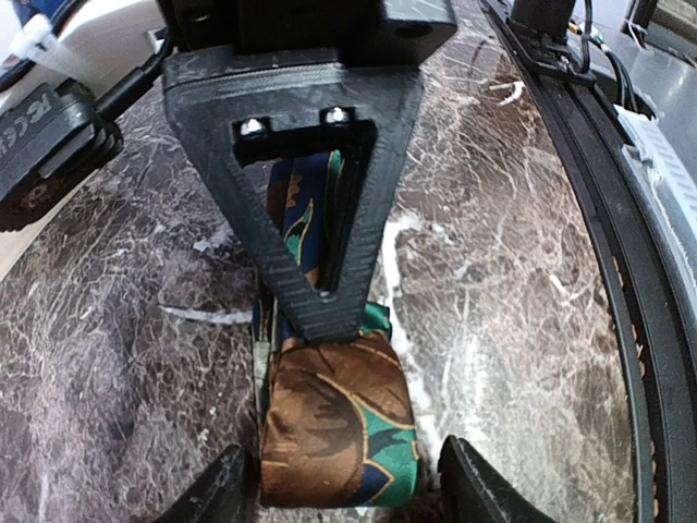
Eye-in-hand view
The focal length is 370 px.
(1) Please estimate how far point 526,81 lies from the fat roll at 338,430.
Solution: Roughly 28.7 cm.
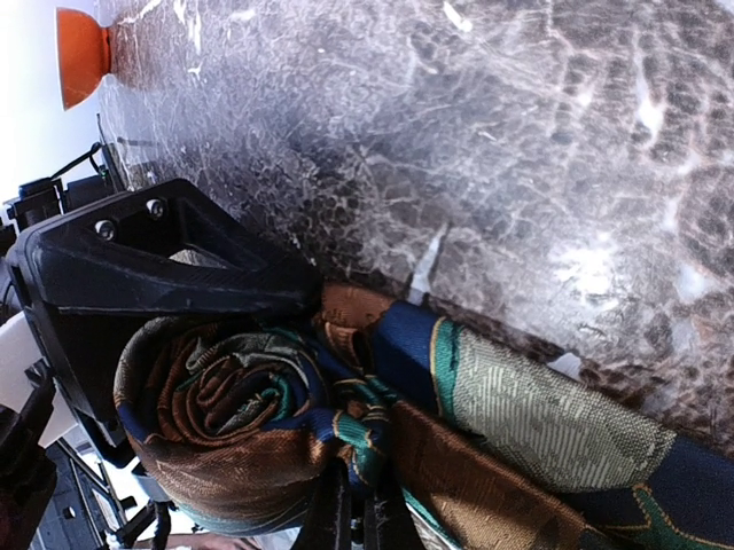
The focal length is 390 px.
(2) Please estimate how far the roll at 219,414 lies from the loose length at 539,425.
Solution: Roughly 6.6 cm.
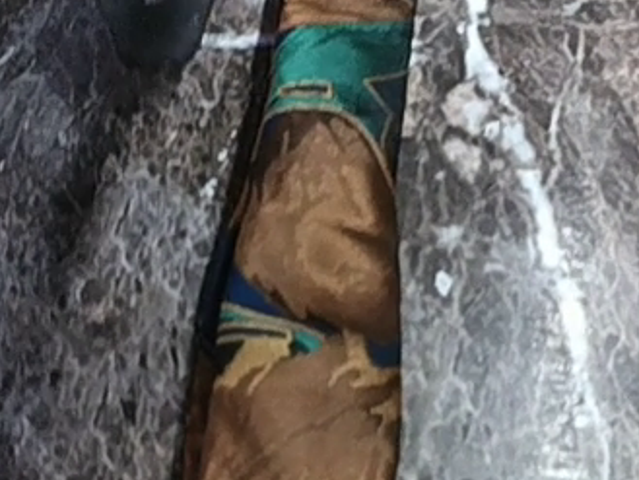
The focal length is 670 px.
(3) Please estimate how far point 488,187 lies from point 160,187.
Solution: Roughly 7.1 cm.
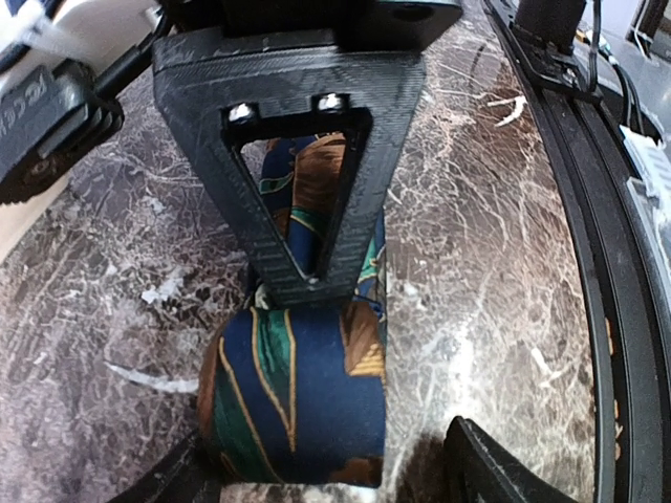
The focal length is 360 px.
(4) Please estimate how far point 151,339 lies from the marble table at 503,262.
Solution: Roughly 14.0 cm.
